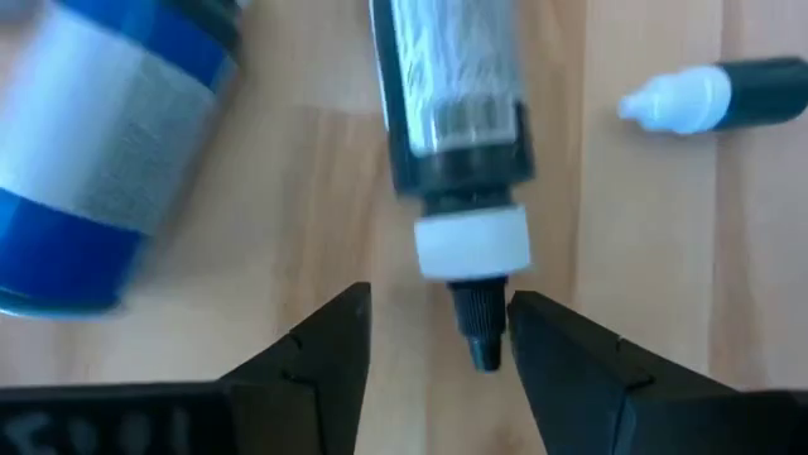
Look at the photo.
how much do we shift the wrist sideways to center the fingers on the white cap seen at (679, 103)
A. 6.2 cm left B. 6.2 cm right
B.

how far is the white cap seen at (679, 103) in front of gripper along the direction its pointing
1.6 cm

